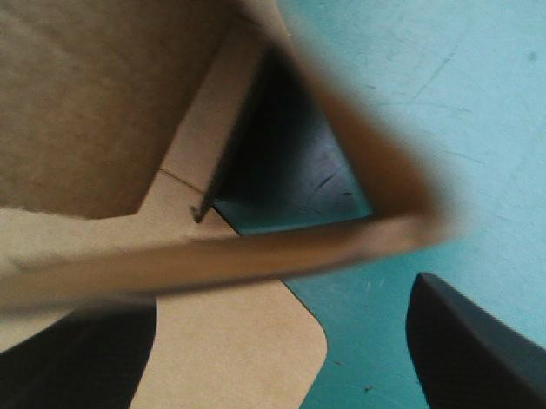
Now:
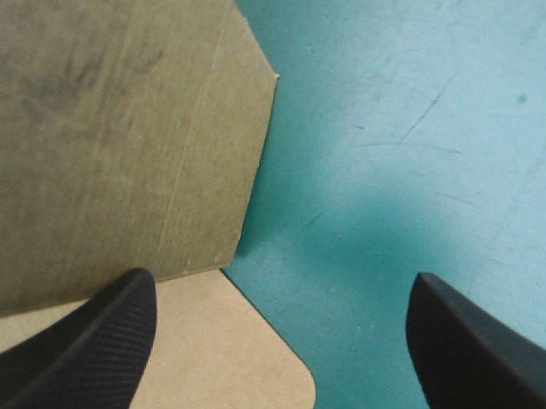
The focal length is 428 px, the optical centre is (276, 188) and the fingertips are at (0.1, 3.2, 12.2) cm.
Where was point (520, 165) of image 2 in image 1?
[529, 123]
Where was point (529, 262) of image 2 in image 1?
[536, 219]
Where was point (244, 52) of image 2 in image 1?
[265, 13]
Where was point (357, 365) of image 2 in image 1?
[366, 320]
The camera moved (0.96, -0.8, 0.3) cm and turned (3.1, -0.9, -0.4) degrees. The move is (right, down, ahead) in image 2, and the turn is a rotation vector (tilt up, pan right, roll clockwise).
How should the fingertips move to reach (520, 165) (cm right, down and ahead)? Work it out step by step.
Match in image 1: (529, 123)
Lens distortion: small
With the camera's turn undone = (529, 123) rotated by (-3.1, 0.9, 0.4) degrees = (537, 148)
Disparity in x = 537 − 520 = 17 px
Pixels from centre = 537 − 276 = 261 px
Depth = (focal length × move right − pixels from centre × move ahead) ÷ disparity = (428 × 0.96 − 261 × 0.3) ÷ 17 = (410.88 − 78.3) ÷ 17 = 332.58 ÷ 17 = 19.6 cm
Right of the camera ≈ 11.0 cm
Down from the camera ≈ -1.0 cm
Offset = (right, down, depth) − fingertips = (11.0, -1.0, 19.6) − (0.1, 3.2, 12.2) = (10.9, -4.2, 7.4) cm
Would the fingertips close on that exact spot? no
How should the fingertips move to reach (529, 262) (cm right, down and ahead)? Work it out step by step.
Match in image 1: (536, 219)
Lens distortion: small
With the camera's turn undone = (536, 219) rotated by (-3.1, 0.9, 0.4) degrees = (546, 245)
Disparity in x = 546 − 529 = 17 px
Pixels from centre = 546 − 276 = 270 px
Depth = (focal length × move right − pixels from centre × move ahead) ÷ disparity = (428 × 0.96 − 270 × 0.3) ÷ 17 = (410.88 − 81) ÷ 17 = 329.88 ÷ 17 = 19.4 cm
Right of the camera ≈ 11.3 cm
Down from the camera ≈ 3.3 cm
Offset = (right, down, depth) − fingertips = (11.3, 3.3, 19.4) − (0.1, 3.2, 12.2) = (11.2, 0.1, 7.2) cm
Would the fingertips close on that exact spot? no
